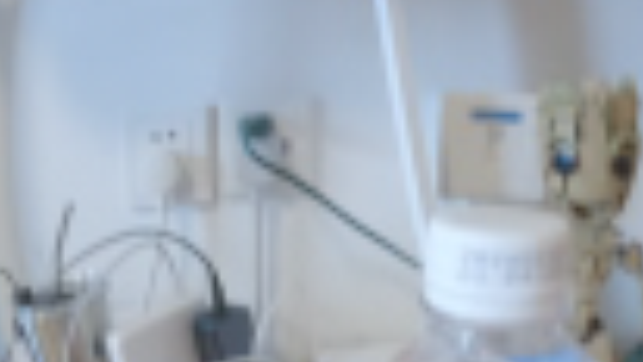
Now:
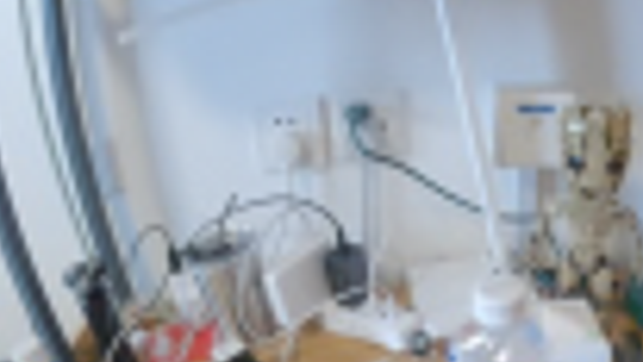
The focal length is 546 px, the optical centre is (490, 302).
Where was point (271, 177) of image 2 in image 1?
[142, 215]
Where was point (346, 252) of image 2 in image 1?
[224, 315]
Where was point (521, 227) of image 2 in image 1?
hidden
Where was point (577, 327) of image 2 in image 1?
out of view
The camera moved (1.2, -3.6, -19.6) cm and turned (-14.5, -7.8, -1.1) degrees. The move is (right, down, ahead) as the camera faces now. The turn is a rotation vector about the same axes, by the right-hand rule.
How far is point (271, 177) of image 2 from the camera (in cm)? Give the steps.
Same point in image 1: (142, 215)
Lens distortion: too large to triangulate
Estimated depth ~ 60.9 cm
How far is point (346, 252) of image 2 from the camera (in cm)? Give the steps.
Same point in image 1: (224, 315)
Lens distortion: too large to triangulate
Estimated depth ~ 57.1 cm
